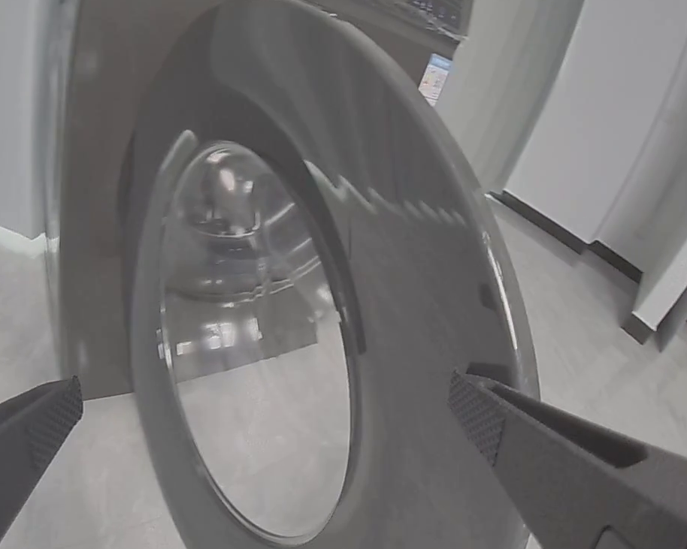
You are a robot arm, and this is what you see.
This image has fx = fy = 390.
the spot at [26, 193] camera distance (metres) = 0.710
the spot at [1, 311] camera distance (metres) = 0.635
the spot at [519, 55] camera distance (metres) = 1.802
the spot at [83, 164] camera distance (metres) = 0.338
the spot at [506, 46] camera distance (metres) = 1.673
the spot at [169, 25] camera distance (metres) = 0.301
